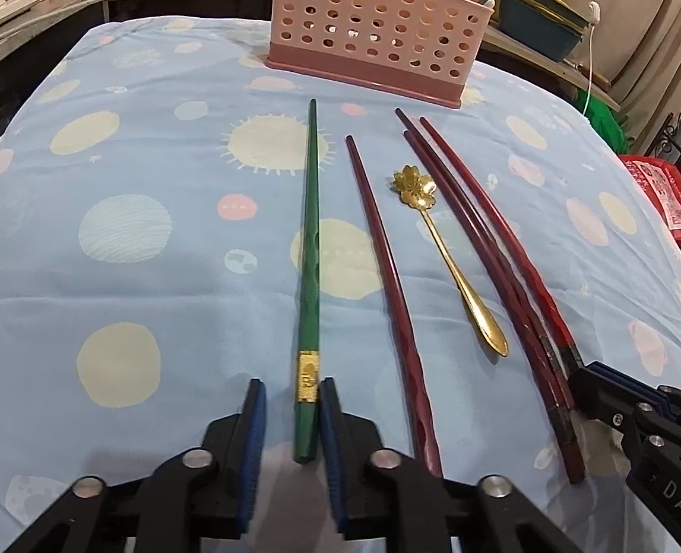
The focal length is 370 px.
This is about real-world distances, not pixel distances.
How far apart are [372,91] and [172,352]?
26.7 centimetres

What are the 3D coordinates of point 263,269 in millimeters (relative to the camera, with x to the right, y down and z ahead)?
(-33, -3, 156)

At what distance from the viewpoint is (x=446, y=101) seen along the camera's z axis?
1.001 feet

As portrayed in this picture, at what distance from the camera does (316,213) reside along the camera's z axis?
18.1cm

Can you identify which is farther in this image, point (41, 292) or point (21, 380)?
point (41, 292)

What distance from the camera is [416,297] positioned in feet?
0.537

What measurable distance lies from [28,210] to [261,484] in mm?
189

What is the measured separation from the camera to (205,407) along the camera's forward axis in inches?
4.53

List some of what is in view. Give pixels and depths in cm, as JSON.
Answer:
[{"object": "green chopstick", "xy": [312, 266], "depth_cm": 16.1}]

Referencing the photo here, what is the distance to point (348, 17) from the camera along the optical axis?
250mm

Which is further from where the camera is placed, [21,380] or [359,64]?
[359,64]

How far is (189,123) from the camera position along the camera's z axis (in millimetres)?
214

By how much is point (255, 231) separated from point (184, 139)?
9.2 cm

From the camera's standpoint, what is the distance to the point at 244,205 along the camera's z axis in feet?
0.580

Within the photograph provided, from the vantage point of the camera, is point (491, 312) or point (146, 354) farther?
point (491, 312)

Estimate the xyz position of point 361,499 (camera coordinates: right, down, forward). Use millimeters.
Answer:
(6, 48, 69)

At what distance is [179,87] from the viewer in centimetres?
24.4

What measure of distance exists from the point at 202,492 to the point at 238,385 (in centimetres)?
5.9
